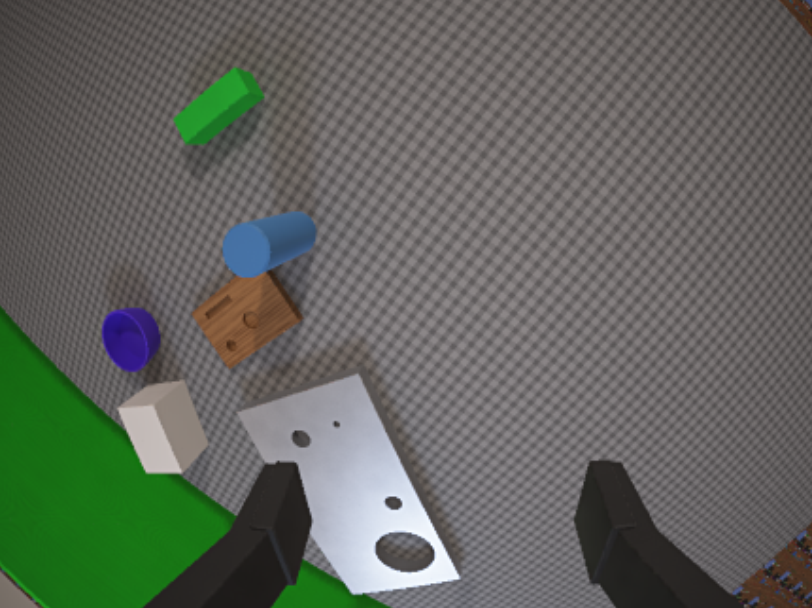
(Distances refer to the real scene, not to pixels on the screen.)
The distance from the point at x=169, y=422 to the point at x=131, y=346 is 8.1 cm.
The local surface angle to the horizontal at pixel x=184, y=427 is 90 degrees.
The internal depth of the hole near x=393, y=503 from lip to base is 0.9 cm.
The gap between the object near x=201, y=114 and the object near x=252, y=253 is 8.0 cm.
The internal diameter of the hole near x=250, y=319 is 1.4 cm.
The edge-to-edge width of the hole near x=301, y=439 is 1.6 cm.
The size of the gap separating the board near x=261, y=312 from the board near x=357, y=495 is 3.3 cm.
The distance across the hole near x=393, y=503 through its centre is 1.5 cm.
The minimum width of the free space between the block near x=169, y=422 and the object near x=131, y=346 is 2.1 cm.
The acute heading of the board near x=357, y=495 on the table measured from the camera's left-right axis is 68 degrees.
